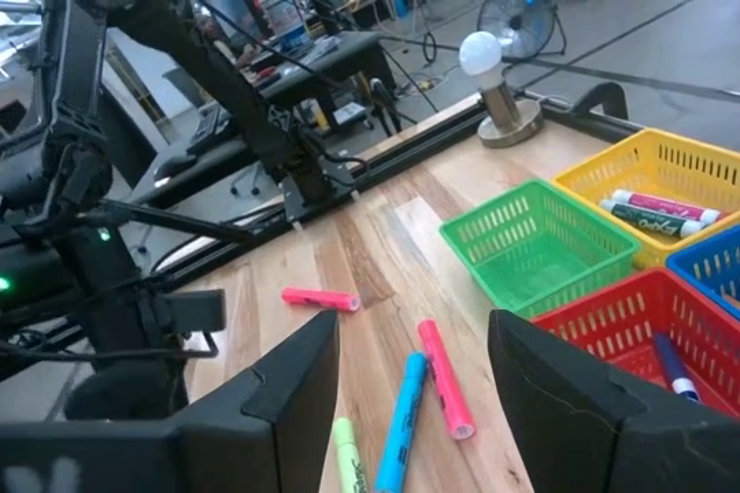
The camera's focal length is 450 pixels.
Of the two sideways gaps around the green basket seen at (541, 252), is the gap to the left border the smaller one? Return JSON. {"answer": "no"}
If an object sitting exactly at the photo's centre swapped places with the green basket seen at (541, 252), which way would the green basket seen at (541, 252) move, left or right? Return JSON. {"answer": "left"}
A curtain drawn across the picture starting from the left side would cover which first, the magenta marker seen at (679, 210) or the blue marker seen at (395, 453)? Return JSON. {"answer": "the blue marker"}
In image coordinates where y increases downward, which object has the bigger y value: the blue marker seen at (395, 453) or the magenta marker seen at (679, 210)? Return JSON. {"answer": "the blue marker"}
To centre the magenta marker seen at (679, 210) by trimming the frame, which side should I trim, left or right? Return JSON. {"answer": "left"}
